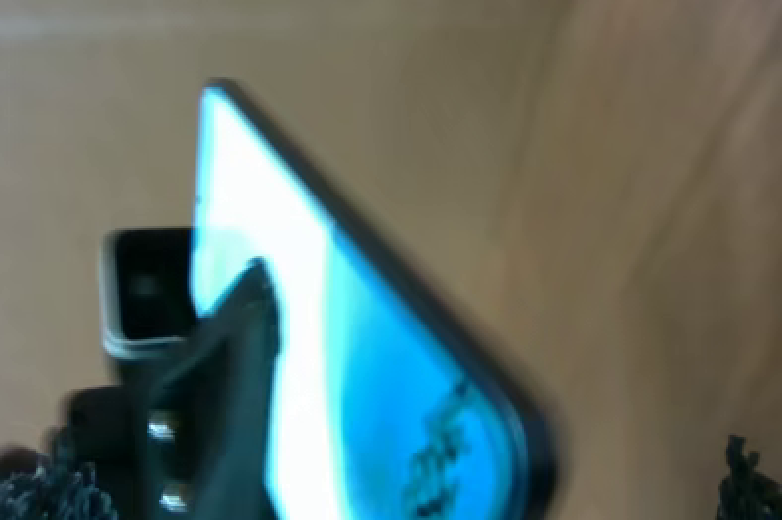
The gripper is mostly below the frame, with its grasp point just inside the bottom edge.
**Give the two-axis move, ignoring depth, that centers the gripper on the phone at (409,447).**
right: 0.0 cm, up: 0.9 cm

